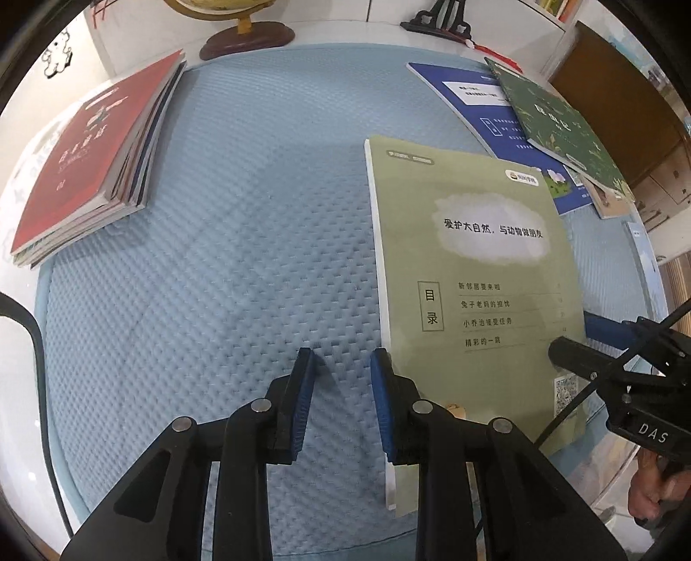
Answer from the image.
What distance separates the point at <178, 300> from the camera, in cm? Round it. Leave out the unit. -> 13
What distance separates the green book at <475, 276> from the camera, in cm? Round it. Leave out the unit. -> 14
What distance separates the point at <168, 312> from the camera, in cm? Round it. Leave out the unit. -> 12
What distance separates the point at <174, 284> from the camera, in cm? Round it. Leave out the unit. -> 13
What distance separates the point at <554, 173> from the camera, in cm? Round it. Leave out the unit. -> 18
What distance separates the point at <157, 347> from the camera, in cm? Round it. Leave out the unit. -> 12
